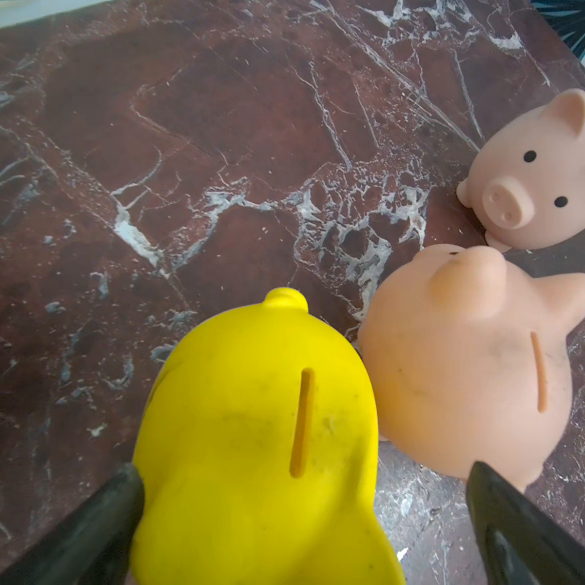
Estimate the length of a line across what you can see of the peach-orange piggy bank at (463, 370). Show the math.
True span ≈ 10.5 cm
Opposite edges: (441, 473), (491, 248)
Span in pixels = sqrt((491 - 441)^2 + (473 - 248)^2) = 230 px
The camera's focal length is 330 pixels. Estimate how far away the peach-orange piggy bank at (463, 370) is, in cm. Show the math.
Depth = focal length * true span / span in pixels = 330 * 10.5 / 230 = 15.1 cm
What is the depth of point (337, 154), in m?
0.277
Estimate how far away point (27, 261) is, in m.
0.181
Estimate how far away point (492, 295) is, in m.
0.146
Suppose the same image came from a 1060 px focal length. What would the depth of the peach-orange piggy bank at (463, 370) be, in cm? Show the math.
Depth = focal length * true span / span in pixels = 1060 * 10.5 / 230 = 48.4 cm
